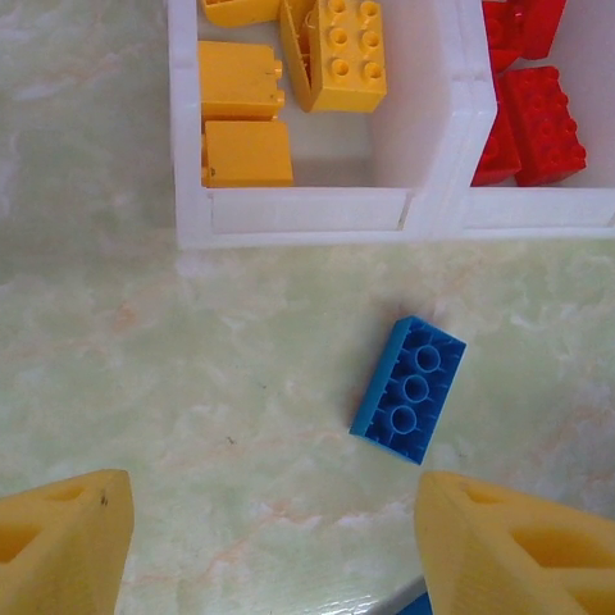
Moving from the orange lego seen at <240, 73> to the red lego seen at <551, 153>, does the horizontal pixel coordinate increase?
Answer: yes
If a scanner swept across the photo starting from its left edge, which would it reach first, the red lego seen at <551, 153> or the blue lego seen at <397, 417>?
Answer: the blue lego
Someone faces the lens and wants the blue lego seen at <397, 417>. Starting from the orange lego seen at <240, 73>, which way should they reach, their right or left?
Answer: left
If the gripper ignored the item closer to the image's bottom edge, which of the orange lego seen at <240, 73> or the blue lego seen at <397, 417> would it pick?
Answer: the orange lego
